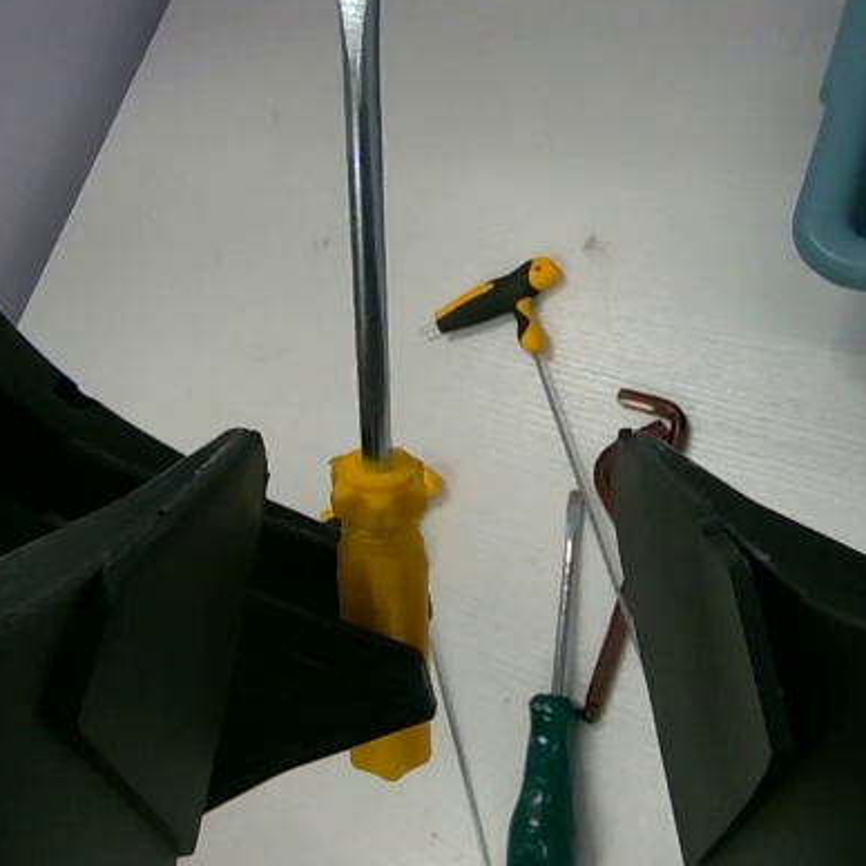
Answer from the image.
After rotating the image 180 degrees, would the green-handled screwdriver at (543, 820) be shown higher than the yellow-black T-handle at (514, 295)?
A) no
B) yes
B
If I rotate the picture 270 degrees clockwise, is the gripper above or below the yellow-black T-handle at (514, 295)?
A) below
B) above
A
